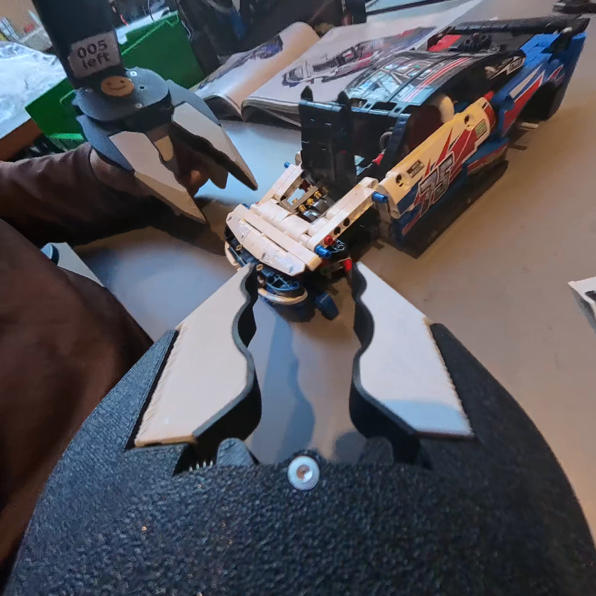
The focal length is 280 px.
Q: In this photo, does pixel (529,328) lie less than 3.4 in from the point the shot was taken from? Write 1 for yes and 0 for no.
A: 0
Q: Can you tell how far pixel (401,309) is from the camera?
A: 101 mm
